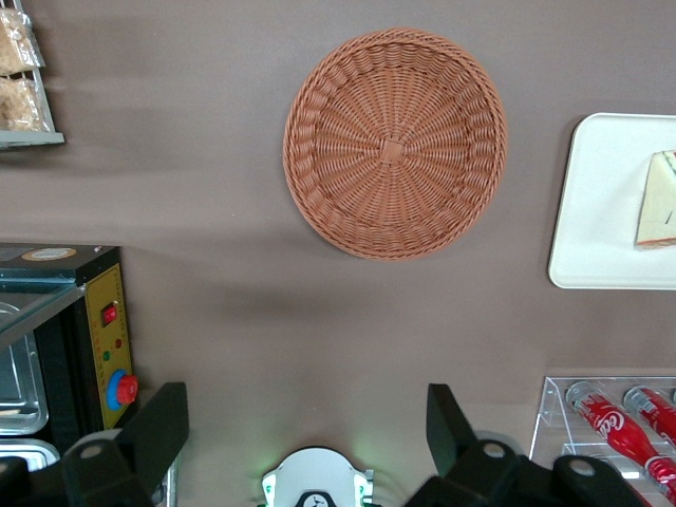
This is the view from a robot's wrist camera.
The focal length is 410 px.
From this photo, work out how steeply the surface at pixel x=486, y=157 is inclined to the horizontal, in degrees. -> 61
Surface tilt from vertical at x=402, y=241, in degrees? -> 41
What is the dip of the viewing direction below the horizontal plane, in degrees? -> 74
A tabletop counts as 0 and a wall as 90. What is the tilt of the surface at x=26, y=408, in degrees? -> 7
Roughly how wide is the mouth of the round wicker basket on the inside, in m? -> 0.274
